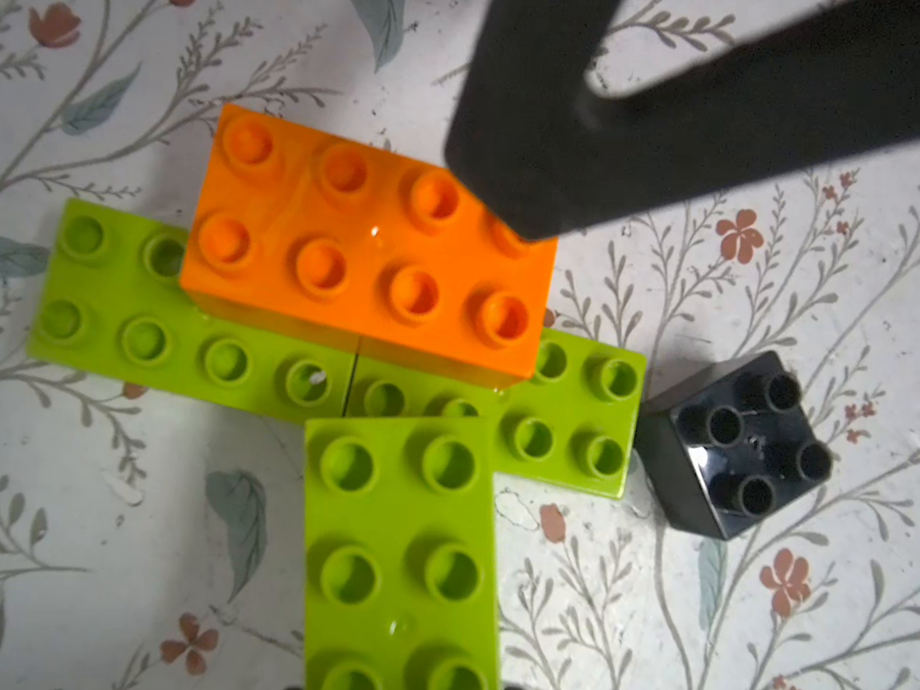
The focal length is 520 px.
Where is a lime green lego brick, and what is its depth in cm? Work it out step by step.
Location: (399, 492)
Endpoints: (304, 637), (496, 634)
Size in the image = sqrt((496 - 304)^2 + (637 - 634)^2) = 192 px
Actual size: about 3.0 cm
Distance from the camera = focal length * actual size / size in the image = 520 * 3.0 / 192 = 8.1 cm
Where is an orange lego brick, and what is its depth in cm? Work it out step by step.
Location: (342, 243)
Endpoints: (198, 203), (547, 298)
Size in the image = sqrt((547 - 198)^2 + (298 - 203)^2) = 362 px
Actual size: about 6.4 cm
Distance from the camera = focal length * actual size / size in the image = 520 * 6.4 / 362 = 9.2 cm
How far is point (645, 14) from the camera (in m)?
0.14
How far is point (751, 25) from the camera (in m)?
0.14
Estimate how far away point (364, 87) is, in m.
0.13
